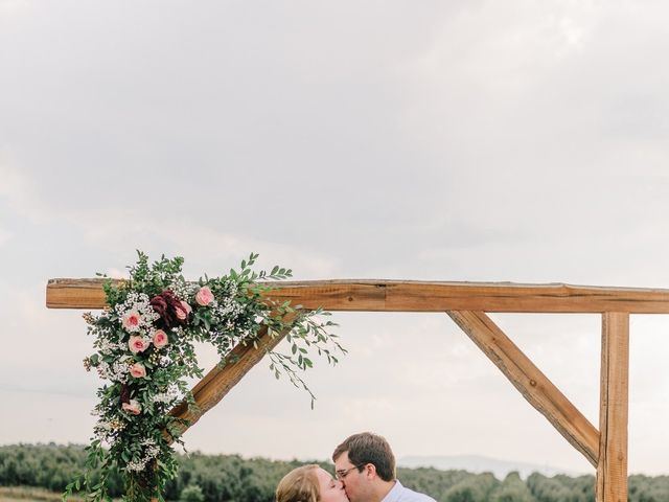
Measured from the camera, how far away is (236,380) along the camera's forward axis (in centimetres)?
456

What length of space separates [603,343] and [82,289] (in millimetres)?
2817

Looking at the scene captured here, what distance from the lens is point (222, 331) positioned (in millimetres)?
4484

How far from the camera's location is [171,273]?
4504mm

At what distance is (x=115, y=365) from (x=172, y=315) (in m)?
0.36

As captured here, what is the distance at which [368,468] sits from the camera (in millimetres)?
4203

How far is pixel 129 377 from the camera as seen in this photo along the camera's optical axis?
4.34 metres

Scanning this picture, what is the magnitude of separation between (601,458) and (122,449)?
2.55 metres

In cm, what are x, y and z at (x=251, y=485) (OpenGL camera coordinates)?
(-60, -168, -647)

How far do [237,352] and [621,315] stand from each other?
2.13 meters

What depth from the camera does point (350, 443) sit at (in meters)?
4.28

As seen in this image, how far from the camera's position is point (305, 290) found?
4.62 m

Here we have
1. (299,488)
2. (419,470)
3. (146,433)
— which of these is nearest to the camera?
(299,488)

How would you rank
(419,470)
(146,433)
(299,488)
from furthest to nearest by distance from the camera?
(419,470) → (146,433) → (299,488)

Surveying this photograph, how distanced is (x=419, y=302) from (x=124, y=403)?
1571mm

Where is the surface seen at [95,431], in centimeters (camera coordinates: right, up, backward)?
(-116, -87, -437)

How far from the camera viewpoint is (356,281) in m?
4.67

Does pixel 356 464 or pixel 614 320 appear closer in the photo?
pixel 356 464

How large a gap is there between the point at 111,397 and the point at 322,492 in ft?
4.06

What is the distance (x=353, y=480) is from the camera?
13.8 feet

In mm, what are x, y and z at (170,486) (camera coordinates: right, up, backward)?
(-1178, -1697, -6492)

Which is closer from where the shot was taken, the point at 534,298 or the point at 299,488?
the point at 299,488

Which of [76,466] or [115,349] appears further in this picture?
[76,466]
